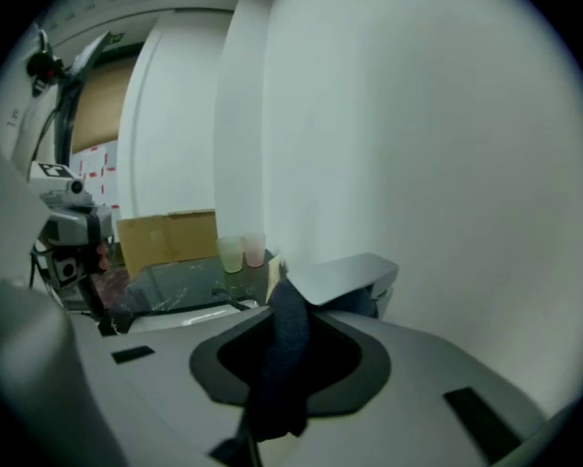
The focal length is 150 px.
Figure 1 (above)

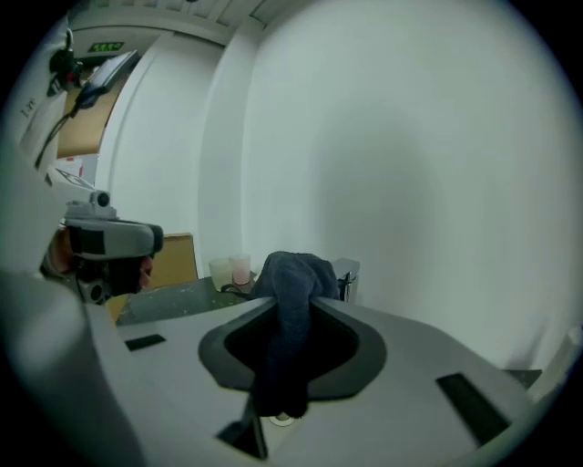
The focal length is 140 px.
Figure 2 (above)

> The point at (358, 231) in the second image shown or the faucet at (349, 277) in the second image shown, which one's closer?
the faucet at (349, 277) in the second image shown
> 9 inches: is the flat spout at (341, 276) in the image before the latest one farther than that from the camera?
no
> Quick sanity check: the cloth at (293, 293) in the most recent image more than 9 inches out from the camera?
no
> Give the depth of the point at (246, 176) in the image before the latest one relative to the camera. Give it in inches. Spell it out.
twenty-two inches
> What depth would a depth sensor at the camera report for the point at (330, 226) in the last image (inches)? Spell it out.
thirteen inches
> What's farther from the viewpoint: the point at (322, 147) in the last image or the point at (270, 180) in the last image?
the point at (270, 180) in the last image
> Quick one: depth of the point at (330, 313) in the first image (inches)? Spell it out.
three inches
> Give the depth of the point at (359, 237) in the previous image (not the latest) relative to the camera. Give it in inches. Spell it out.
eight inches
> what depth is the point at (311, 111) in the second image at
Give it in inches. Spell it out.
thirteen inches
